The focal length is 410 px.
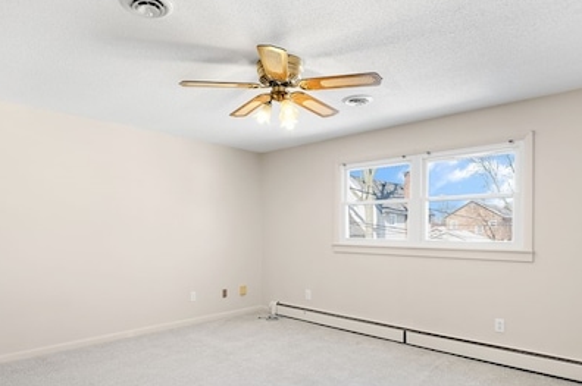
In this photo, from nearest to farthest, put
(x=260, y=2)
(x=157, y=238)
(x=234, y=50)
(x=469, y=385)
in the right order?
1. (x=260, y=2)
2. (x=234, y=50)
3. (x=469, y=385)
4. (x=157, y=238)

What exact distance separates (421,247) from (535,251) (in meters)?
0.99

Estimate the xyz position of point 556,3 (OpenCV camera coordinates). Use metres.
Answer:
(1.28, -0.91, 2.23)

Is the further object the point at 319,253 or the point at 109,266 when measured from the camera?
the point at 319,253

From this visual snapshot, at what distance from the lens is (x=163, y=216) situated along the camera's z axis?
4642 mm

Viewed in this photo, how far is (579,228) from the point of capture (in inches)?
135

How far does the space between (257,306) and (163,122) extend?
9.35ft

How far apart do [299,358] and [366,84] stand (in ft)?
8.03

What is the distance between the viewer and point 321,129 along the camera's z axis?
463 centimetres

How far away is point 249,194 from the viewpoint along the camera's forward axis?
223 inches

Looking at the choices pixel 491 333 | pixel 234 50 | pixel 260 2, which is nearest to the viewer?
pixel 260 2

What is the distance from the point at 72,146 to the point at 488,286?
4152mm

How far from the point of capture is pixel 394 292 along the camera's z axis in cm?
444

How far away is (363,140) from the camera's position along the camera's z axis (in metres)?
4.84

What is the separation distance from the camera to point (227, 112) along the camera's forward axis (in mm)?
3862

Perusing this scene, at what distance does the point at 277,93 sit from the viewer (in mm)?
2732

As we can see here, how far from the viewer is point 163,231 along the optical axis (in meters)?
4.62

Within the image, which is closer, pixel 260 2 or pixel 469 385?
pixel 260 2

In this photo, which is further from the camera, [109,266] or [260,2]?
[109,266]

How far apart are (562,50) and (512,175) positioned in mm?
1367

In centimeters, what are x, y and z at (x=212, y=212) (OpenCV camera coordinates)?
(-102, 26, 519)

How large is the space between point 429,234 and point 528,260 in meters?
0.93

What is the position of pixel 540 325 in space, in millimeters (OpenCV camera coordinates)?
(2069, 1125, 3544)
